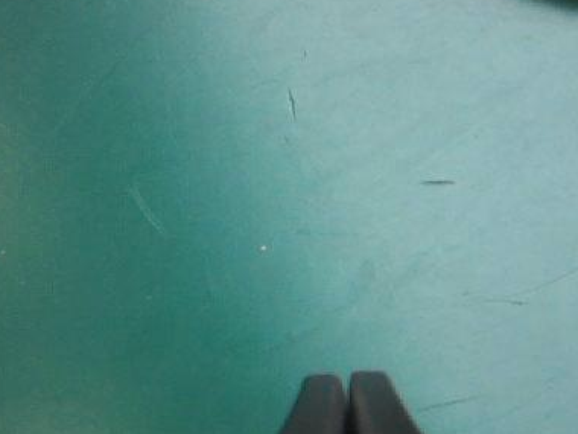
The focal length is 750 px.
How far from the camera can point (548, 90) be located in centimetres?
20.0

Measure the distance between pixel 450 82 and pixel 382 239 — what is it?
4.8cm

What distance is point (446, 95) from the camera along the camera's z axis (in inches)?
7.92

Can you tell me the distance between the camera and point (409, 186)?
19.5 centimetres

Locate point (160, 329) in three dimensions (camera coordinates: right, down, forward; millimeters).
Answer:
(-32, 28, 188)

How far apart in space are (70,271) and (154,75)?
0.187 ft

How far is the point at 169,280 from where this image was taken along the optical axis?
0.191 metres

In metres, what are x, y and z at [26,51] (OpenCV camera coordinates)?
(-0.071, -0.045, 0.212)

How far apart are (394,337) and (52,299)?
3.37 inches

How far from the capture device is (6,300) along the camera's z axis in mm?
193

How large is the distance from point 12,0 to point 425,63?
0.115 m

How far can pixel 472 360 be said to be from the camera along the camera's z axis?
0.182m

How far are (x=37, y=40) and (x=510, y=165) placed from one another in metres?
0.132

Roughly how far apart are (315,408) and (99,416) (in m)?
0.098

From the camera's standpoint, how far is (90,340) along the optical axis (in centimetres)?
18.9

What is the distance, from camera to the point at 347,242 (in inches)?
7.54

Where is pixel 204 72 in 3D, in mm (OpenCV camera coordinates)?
(-23, -39, 207)

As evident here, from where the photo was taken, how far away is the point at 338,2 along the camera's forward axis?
21.1 centimetres
